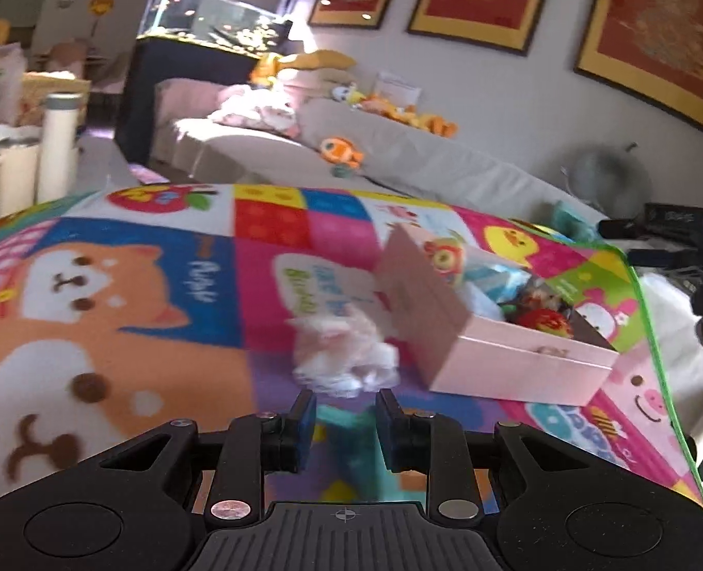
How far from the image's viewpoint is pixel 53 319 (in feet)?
0.62

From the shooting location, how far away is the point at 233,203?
0.45m

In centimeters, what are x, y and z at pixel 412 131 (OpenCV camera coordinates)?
(25.0, -63.5, 148.9)

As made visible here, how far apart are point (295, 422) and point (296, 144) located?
5.778 feet

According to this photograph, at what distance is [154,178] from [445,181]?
1.14m

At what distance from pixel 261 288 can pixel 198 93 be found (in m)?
1.99

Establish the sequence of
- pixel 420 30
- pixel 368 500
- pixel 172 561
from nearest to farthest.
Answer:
pixel 172 561 → pixel 368 500 → pixel 420 30

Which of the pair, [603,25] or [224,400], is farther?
[603,25]

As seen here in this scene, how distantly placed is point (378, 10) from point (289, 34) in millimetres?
770

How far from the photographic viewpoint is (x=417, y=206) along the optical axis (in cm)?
64.4

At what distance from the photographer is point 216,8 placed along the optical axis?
1.87 meters

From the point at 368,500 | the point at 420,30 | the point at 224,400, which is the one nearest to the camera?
the point at 368,500

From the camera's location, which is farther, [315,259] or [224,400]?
[315,259]

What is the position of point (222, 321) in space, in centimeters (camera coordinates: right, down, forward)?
(-9.0, 2.5, 25.9)

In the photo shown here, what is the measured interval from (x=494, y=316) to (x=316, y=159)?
1383mm

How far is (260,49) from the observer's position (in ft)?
7.10

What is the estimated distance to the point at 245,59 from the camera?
2.03 metres

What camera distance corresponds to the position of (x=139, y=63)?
5.610ft

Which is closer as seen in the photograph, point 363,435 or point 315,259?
point 363,435

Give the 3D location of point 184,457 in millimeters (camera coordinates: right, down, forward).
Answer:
(-36, 37, 73)

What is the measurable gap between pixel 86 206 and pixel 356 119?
1522 millimetres

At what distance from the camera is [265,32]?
2.16 m

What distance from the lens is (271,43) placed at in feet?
7.22
